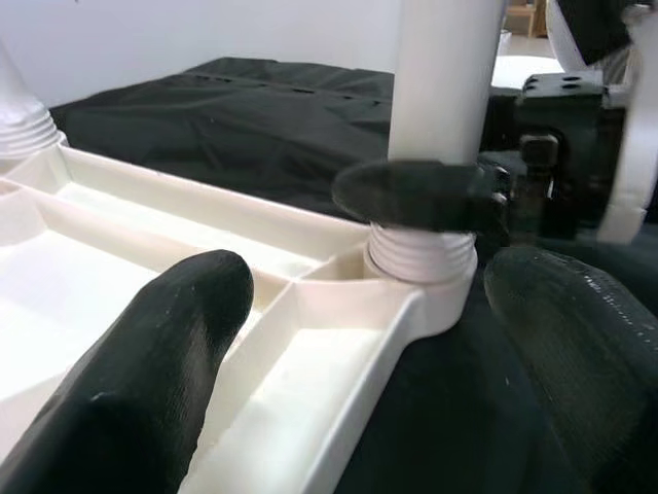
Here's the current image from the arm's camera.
Verify: pixel 165,94 has smaller depth from the camera than pixel 395,330.
No.
Work out which of pixel 24,173 and pixel 396,99 is closer to the camera. Tell me briefly.
Should be pixel 396,99.
Can you tell how far pixel 300,421 is from the camera? Tell me briefly.
Close to 15.2 cm.
For pixel 590,209 and pixel 350,198, which is farther from the camera? Answer in a sentence.
Pixel 350,198 is further away.
What is the true 3D distance from pixel 396,99 to pixel 24,173? Tell me briefly.
Around 24.3 cm, point to point.
Roughly how far is pixel 590,209 from pixel 395,330 in the actual scene? Tell me briefly.
~8.5 cm
